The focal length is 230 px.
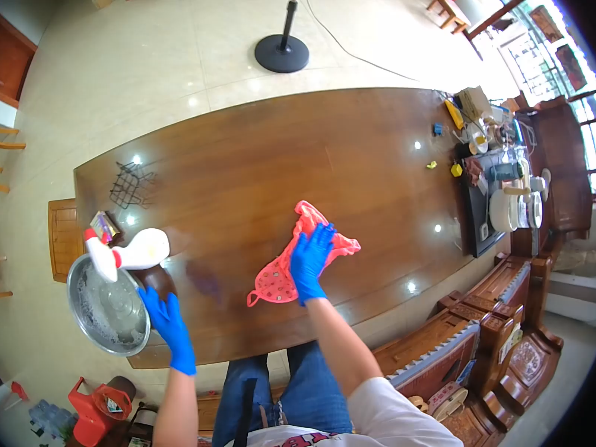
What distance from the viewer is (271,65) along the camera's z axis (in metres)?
1.07

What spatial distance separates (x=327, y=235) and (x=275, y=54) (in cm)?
112.1

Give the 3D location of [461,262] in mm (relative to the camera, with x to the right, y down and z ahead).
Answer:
(618, 148, 693)

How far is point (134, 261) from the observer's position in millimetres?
340

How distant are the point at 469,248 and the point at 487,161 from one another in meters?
0.38

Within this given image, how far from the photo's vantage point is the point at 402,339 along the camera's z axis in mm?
1112

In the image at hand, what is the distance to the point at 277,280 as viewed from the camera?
55.3 cm

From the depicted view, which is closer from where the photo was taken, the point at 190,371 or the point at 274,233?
the point at 190,371

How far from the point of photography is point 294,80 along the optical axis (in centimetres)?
110.2

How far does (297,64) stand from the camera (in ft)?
3.60

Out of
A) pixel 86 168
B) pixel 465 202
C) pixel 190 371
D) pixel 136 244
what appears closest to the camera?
pixel 190 371

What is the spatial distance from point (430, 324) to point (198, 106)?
1.80 meters

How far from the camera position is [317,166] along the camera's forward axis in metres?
0.58

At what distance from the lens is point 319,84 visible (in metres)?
1.14

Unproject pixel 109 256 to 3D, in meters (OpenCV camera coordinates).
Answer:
(-0.289, 0.054, 0.264)

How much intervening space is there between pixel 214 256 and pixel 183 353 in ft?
0.90

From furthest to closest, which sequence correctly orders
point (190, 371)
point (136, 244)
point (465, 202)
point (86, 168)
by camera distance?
point (465, 202) → point (86, 168) → point (136, 244) → point (190, 371)

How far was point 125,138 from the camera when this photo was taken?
908 mm

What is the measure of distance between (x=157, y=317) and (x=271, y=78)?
1227 mm

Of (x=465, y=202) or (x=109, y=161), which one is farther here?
(x=465, y=202)

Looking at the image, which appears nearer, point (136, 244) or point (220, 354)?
point (136, 244)

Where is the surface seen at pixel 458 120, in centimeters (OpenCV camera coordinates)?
(64.2, -38.9, 67.0)

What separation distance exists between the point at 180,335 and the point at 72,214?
0.79m
